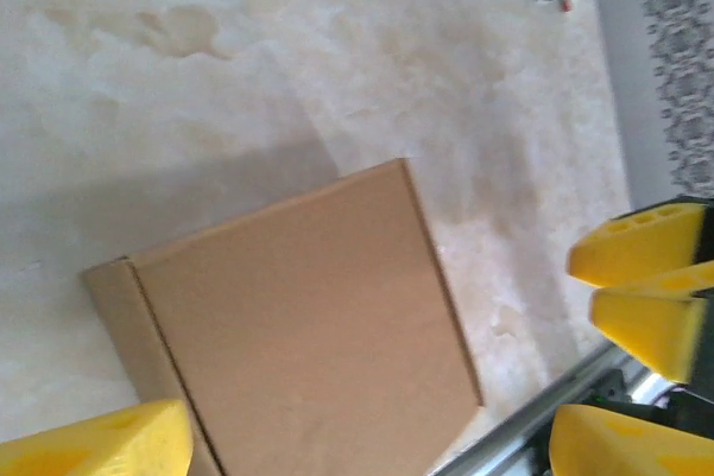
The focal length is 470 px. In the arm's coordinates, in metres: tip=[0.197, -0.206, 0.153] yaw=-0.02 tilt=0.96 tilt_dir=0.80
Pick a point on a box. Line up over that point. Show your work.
Box: pixel (299, 323)
Where the gripper would land: (182, 391)
Gap right in the image ≈ 0.046 m
Gap up in the image ≈ 0.024 m
Image right, in the arm's axes = (cos(yaw), sin(yaw)) = (cos(-0.02), sin(-0.02)) = (1.000, -0.020)
Image up, in the arm's axes = (-sin(yaw), cos(yaw)) = (0.020, 1.000)
Move = gap right × image right + gap up × image up = 0.046 × (1.000, -0.020) + 0.024 × (0.020, 1.000) = (0.046, 0.023) m
New position = tip + move = (0.197, -0.206) + (0.046, 0.023) = (0.243, -0.183) m
Length of the move = √(0.046² + 0.023²) = 0.051 m
Lined up before the move (within 0.02 m)? 0.051 ≥ 0.02, so no
